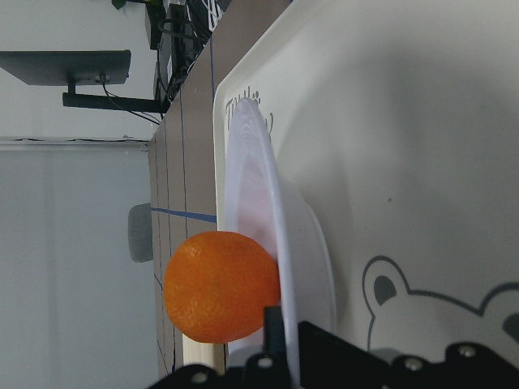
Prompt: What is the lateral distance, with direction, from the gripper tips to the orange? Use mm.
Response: left 35

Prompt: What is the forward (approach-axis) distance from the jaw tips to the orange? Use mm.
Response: 54

